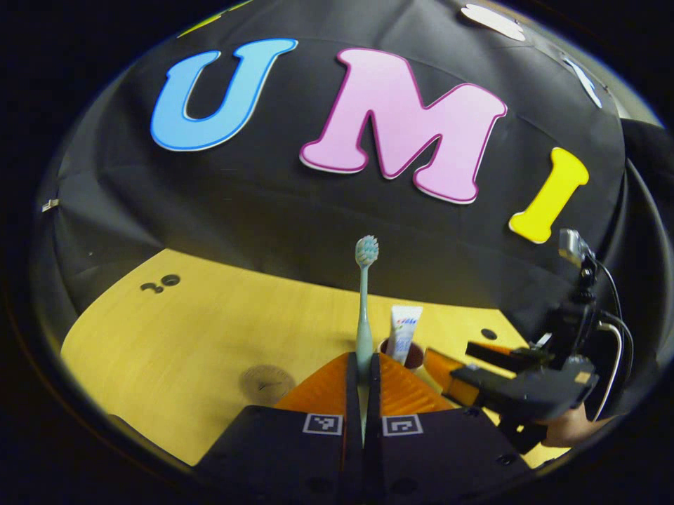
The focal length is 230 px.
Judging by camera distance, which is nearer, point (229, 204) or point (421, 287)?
point (229, 204)

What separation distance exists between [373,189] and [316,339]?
0.355 meters

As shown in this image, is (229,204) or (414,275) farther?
(414,275)

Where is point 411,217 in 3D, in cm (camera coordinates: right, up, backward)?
(15.4, 8.5, -44.2)

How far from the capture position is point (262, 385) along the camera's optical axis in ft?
0.920

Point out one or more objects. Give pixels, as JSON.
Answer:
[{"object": "pale blue toothbrush", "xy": [364, 301]}]

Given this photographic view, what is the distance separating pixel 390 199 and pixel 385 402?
408 mm

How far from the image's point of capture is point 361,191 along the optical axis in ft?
1.377

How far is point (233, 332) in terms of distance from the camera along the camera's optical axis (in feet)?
1.225

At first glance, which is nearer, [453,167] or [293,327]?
[453,167]

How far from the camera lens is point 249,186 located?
42.0cm

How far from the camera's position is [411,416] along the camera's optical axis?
5.9 centimetres

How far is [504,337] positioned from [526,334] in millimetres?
310

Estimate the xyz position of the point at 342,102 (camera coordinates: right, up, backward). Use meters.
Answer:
(-0.001, 0.307, -0.319)

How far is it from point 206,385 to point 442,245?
0.564m

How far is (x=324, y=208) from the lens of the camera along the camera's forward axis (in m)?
0.446

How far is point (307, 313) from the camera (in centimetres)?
48.8

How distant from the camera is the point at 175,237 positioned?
0.511m
